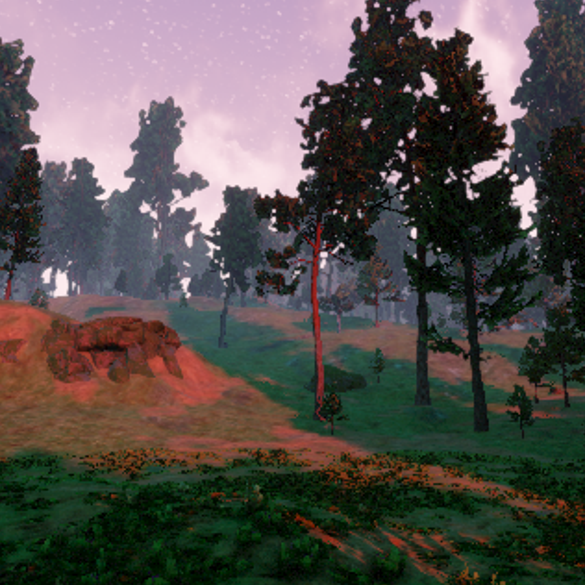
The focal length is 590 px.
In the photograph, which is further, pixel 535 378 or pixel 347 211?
pixel 535 378

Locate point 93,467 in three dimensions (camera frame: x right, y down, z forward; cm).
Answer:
(-1089, 953, 3402)

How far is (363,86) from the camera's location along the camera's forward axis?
54271mm

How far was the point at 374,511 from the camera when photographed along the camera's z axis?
19508mm

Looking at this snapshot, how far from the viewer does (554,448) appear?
122 feet

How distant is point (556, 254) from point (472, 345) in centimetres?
1114

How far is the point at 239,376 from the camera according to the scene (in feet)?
207

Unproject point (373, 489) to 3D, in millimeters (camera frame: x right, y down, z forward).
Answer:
(3376, 8027, 24883)

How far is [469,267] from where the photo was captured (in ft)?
151

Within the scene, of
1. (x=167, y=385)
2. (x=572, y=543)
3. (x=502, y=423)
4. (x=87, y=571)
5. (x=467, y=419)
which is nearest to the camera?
(x=87, y=571)

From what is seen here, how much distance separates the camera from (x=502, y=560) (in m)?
15.0

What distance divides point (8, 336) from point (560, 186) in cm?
4933

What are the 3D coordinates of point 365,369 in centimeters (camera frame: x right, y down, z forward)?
(890, 897, 7130)

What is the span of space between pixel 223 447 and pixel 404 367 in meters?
36.9

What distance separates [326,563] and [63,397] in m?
42.6

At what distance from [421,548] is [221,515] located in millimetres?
5385

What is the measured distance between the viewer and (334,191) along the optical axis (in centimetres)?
5066

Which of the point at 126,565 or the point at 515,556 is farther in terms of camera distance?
the point at 515,556

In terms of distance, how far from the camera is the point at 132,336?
57.4m

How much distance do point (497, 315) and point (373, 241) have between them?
12418 millimetres

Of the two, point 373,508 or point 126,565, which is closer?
point 126,565

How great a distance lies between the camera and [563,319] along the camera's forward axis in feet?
169

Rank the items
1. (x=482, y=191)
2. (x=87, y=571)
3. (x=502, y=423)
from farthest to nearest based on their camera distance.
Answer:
(x=502, y=423) > (x=482, y=191) > (x=87, y=571)
